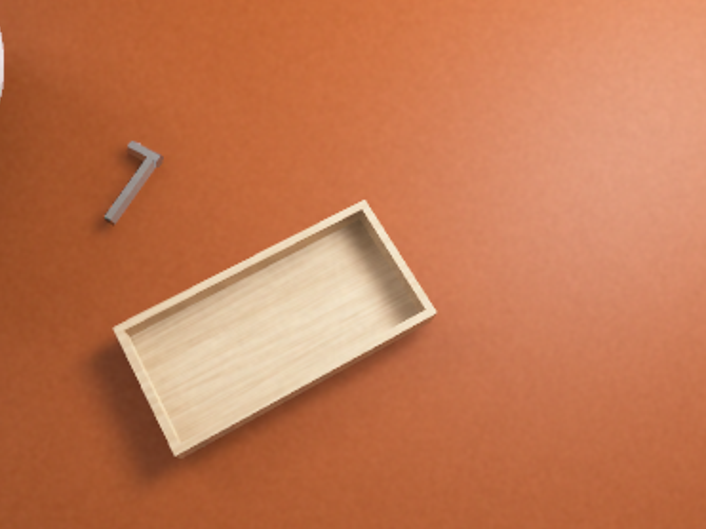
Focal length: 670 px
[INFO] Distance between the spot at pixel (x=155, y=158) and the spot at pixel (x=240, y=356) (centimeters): 10.1 centimeters
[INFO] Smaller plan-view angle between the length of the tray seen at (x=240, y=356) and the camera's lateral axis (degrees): 30°
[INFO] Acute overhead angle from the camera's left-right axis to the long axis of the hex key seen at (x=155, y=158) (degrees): 62°
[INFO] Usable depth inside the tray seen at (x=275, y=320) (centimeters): 1.1 centimeters
